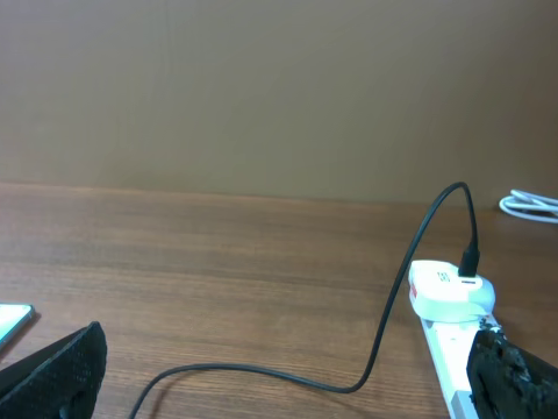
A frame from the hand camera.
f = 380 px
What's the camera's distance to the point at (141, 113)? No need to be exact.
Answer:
Roughly 61 centimeters
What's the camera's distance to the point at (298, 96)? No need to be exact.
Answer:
Roughly 57 centimeters
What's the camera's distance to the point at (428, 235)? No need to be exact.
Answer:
Roughly 53 centimeters
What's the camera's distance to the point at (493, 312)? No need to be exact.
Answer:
Roughly 39 centimeters
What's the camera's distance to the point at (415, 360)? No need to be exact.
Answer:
Roughly 33 centimeters
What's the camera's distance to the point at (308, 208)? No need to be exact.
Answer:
Roughly 60 centimeters
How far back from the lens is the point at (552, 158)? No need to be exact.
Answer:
Roughly 58 centimeters
